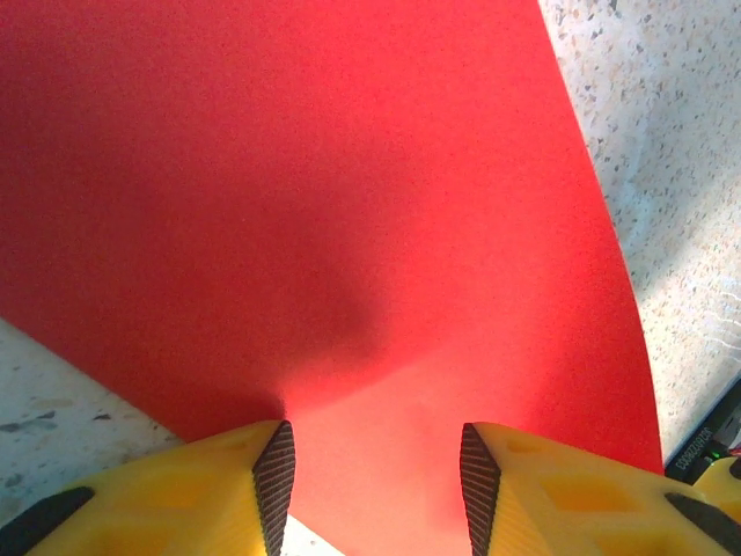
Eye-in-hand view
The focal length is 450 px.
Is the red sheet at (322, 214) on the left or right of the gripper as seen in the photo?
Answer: left
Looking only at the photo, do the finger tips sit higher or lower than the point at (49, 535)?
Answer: higher
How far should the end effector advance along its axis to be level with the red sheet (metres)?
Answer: 0.009
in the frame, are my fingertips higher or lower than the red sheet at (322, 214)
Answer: lower
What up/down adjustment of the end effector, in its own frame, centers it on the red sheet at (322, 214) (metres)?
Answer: up 0.046
